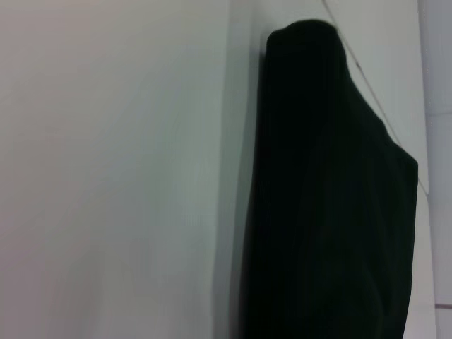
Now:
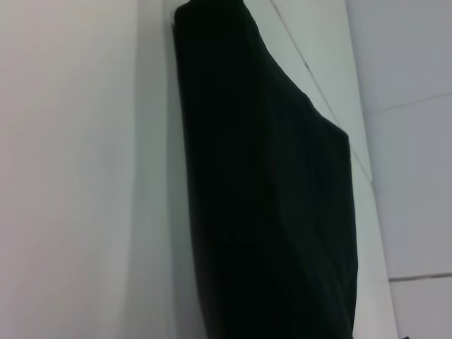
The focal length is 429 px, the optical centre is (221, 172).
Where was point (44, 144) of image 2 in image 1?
out of view
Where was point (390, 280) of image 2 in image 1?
[436, 305]
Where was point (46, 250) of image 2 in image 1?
out of view
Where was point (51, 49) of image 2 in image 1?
out of view
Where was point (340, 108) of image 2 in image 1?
[396, 112]
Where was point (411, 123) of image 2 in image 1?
out of view
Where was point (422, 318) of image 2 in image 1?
out of view
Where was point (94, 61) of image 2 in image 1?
out of view
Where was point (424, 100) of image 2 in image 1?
out of view
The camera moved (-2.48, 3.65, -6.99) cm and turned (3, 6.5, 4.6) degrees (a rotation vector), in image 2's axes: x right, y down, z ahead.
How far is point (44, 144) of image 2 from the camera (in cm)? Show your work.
In image 1: out of view, so can't triangulate
Estimated depth ≈ 14.3 cm
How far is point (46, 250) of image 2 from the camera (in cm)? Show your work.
In image 1: out of view, so can't triangulate
Estimated depth ≈ 13.5 cm
